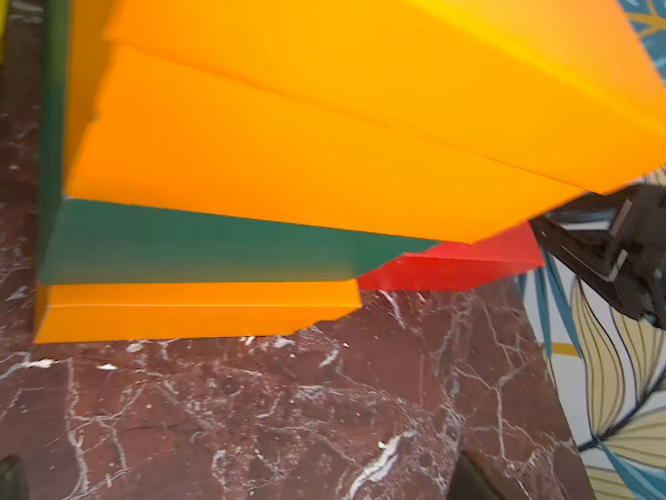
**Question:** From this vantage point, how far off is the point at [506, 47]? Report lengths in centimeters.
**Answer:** 14.4 cm.

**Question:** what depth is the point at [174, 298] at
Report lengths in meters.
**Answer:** 0.302 m.

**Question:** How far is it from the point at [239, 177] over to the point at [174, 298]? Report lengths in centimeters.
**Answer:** 15.6 cm.

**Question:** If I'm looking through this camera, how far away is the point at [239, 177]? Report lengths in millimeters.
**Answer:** 176 mm.

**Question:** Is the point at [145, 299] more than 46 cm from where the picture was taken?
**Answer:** No.

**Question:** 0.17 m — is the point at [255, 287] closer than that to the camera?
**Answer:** No.

